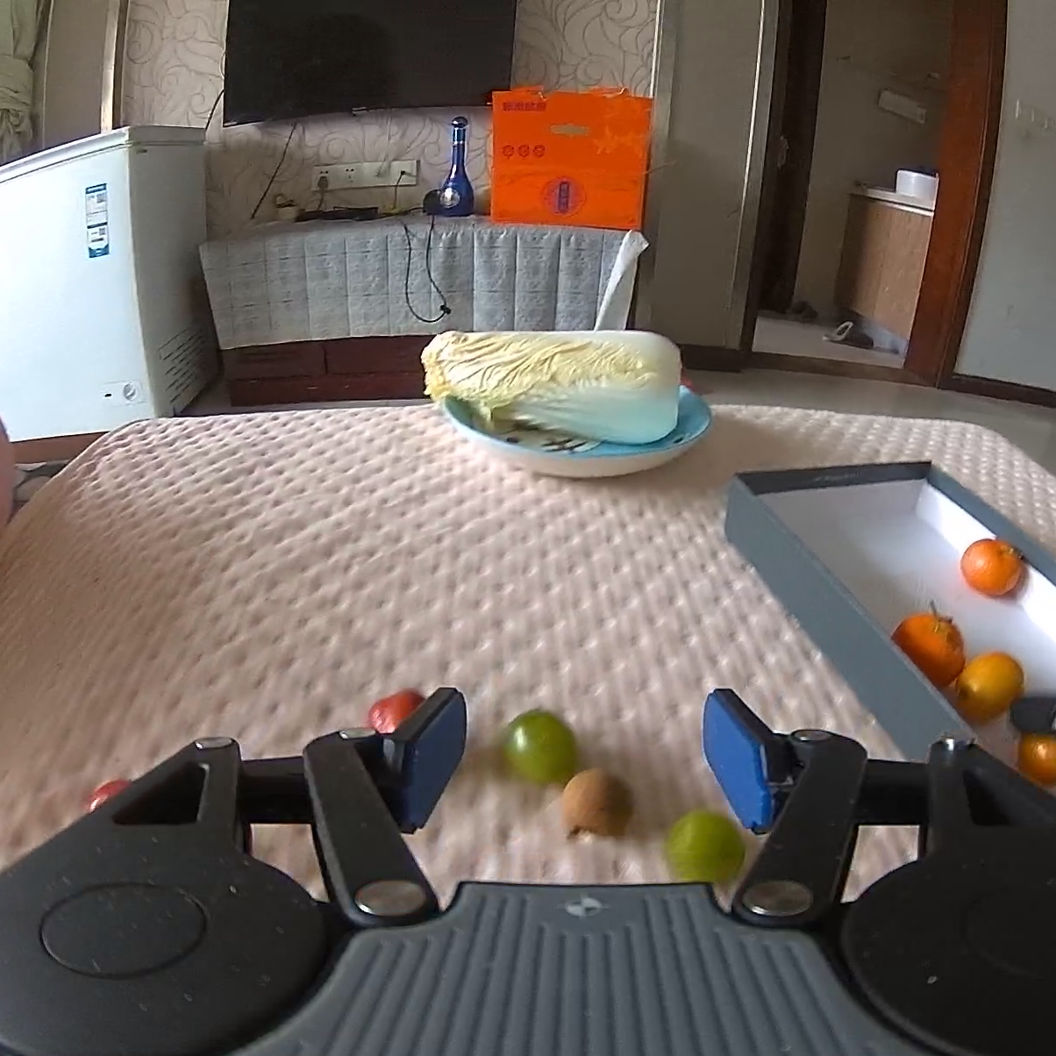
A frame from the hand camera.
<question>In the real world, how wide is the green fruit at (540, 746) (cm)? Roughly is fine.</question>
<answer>In reality, the green fruit at (540, 746) is 3 cm wide.</answer>
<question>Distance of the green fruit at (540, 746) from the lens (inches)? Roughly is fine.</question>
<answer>The z-distance from the camera to the green fruit at (540, 746) is 9 in.</answer>
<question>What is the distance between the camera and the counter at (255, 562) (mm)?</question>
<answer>From the lens, the counter at (255, 562) is about 346 mm away.</answer>
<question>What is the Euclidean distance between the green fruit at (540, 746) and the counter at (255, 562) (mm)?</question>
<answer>The estimated distance from the counter at (255, 562) to the green fruit at (540, 746) is 218 mm.</answer>
